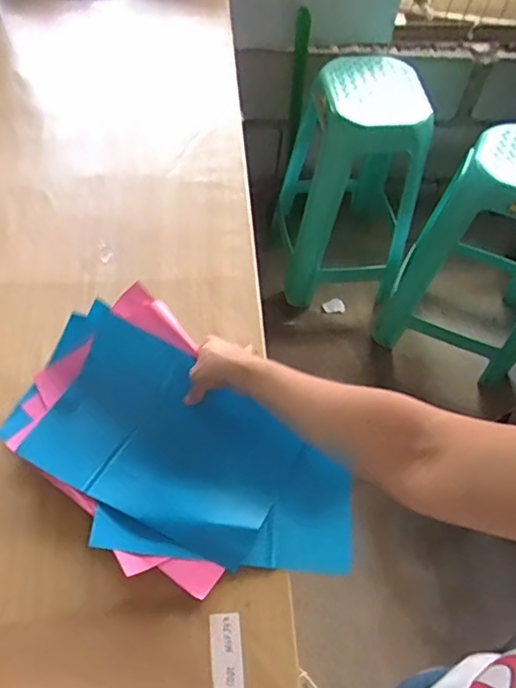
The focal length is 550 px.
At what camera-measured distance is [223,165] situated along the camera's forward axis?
99.1 centimetres

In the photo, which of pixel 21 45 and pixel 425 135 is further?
pixel 425 135

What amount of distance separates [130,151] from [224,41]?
42.8cm

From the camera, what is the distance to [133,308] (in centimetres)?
65.0

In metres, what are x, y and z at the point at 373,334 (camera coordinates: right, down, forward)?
(0.424, -0.020, 2.111)

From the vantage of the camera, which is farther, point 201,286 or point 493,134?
point 493,134

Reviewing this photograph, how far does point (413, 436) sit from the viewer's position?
0.401 meters

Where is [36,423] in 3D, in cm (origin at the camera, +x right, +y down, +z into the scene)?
(-25.8, 9.4, 61.8)

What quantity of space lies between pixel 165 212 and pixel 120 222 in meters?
0.073

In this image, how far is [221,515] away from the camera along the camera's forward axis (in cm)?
58.3

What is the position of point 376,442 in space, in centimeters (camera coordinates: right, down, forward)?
(9.1, 7.9, 42.6)

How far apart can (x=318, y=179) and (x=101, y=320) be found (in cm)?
130.8

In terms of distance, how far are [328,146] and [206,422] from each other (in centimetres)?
130.3

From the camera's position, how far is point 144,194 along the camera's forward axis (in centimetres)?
91.3

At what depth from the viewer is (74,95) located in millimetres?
1160

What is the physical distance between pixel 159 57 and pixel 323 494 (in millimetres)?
1036

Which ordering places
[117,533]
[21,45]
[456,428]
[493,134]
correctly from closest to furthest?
[456,428] < [117,533] < [21,45] < [493,134]

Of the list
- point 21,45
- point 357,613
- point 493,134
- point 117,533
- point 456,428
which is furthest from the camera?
point 493,134

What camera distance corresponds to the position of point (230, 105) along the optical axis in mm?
1084

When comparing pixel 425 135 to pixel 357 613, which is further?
pixel 425 135

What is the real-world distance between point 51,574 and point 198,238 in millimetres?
529

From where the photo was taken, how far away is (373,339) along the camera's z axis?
2108 mm

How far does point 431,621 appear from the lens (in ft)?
5.047
